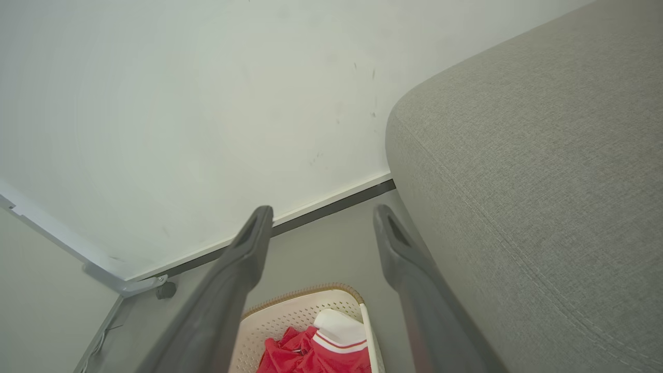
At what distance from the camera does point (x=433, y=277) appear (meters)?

0.074 meters

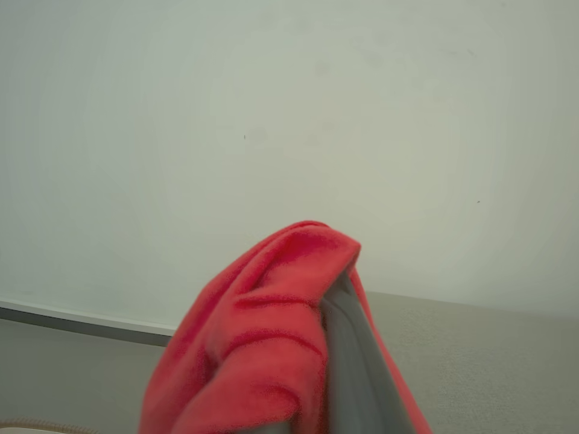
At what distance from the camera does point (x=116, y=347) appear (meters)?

0.816 meters

